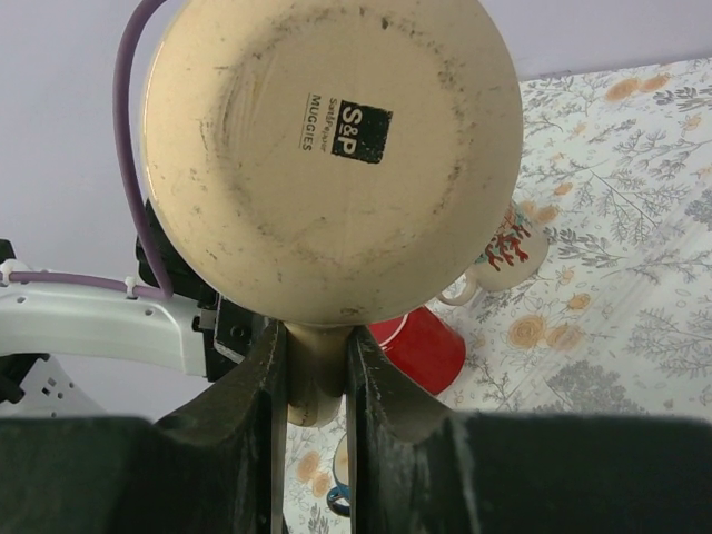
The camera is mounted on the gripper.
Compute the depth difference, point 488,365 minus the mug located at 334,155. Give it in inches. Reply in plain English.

It's 15.6 in farther away.

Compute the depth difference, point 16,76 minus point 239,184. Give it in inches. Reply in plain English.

It's 20.7 in farther away.

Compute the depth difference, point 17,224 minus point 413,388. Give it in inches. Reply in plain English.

It's 22.9 in farther away.

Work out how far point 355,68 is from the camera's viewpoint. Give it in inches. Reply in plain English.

3.6 in.

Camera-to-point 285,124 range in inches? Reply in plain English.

That's 3.6 in.

